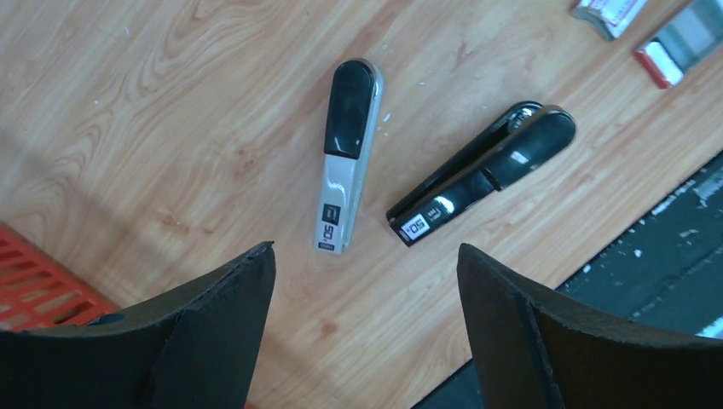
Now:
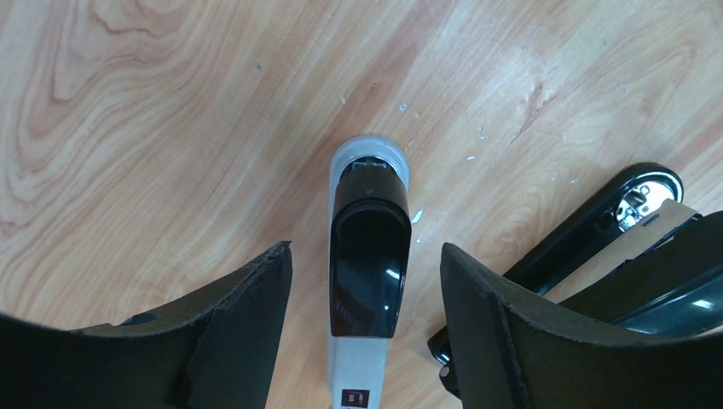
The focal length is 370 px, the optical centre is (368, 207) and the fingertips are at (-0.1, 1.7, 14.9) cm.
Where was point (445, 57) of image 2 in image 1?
[411, 21]
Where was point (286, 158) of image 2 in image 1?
[314, 68]
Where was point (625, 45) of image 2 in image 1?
[513, 27]
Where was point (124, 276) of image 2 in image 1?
[200, 134]
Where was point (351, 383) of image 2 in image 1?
[330, 198]
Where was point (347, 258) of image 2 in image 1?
[338, 94]
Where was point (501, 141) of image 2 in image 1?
[441, 75]
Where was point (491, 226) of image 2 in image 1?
[432, 131]
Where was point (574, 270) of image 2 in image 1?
[480, 159]
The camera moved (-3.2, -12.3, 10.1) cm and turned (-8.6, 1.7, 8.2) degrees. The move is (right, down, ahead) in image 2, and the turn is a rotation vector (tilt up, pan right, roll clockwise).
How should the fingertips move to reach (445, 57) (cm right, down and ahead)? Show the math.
Match in image 1: (411, 21)
Lens distortion: small
Corrected for the turn = (411, 21) rotated by (8.6, -1.7, -8.2) degrees = (370, -58)
Shift in y = -58 - 57 = -115 px
Pixels from centre = -58 - 207 = -265 px
Depth = (focal length * move down - pixels from centre * move ahead) / shift = (370 * (-12.3) - (-265) * 10.1) / (-115) = (-4551 - (-2676.5)) / (-115) = -1874.5 / (-115) = 16.3 cm
Right of the camera = (x - centre x) * depth / focal length = (445 - 368) * 16.3 / 370 = 3.4 cm
Down from the camera = (y - centre y) * depth / focal length = (57 - 207) * 16.3 / 370 = -6.6 cm
Offset = (right, down, depth) - fingertips = (3.4, -6.6, 16.3) - (-0.1, 1.7, 14.9) = (3.5, -8.3, 1.4) cm
Would closing now pinch that exact spot? no
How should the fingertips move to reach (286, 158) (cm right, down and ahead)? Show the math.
Match in image 1: (314, 68)
Lens distortion: small
Corrected for the turn = (314, 68) rotated by (8.6, -1.7, -8.2) degrees = (274, 10)
Shift in y = 10 - 158 = -148 px
Pixels from centre = 10 - 207 = -197 px
Depth = (focal length * move down - pixels from centre * move ahead) / shift = (370 * (-12.3) - (-197) * 10.1) / (-148) = (-4551 - (-1989.7)) / (-148) = -2561.3 / (-148) = 17.3 cm
Right of the camera = (x - centre x) * depth / focal length = (286 - 368) * 17.3 / 370 = -3.8 cm
Down from the camera = (y - centre y) * depth / focal length = (158 - 207) * 17.3 / 370 = -2.3 cm
Offset = (right, down, depth) - fingertips = (-3.8, -2.3, 17.3) - (-0.1, 1.7, 14.9) = (-3.7, -4.0, 2.4) cm
Would closing now pinch that exact spot? no
